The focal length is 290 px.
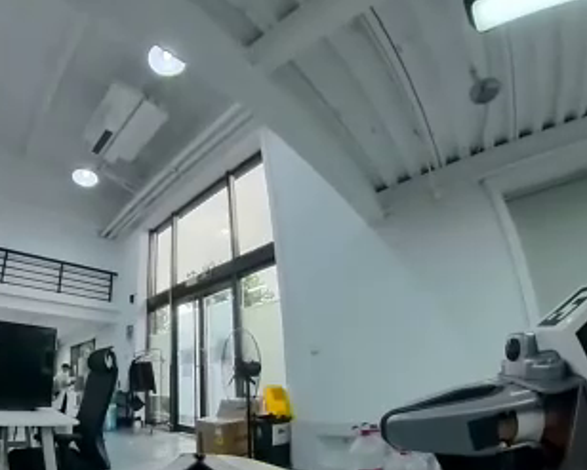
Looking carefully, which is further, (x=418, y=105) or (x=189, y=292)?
(x=189, y=292)

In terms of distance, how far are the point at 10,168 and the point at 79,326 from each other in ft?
13.128

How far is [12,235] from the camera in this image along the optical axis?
14.362 ft

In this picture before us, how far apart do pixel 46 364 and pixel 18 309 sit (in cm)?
482.0

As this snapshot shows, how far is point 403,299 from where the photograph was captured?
263.0 cm

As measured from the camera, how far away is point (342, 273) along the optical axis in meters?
3.037

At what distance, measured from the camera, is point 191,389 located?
12.951 feet

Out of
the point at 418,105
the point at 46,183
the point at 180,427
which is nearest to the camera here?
the point at 418,105

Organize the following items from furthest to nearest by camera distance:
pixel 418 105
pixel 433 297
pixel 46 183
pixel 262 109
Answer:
pixel 46 183
pixel 433 297
pixel 418 105
pixel 262 109

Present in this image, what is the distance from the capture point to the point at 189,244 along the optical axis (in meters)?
5.206

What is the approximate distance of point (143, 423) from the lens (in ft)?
13.093

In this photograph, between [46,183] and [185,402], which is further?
[46,183]

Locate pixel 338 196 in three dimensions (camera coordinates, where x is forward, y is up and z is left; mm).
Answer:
(3379, 418, -490)

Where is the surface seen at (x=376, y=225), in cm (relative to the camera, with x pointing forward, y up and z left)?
(302.4, 10.6, -81.5)

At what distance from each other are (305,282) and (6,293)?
5.478 meters

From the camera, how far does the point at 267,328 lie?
11.957 ft

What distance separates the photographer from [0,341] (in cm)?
86.4

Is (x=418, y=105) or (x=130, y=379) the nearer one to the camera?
(x=418, y=105)

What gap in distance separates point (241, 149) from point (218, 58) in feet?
11.840

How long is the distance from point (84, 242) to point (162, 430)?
482.3cm

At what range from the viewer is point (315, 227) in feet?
11.180

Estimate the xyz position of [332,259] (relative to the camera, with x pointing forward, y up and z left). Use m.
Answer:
(3.150, -0.252, -0.410)

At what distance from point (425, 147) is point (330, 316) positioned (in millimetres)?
1748
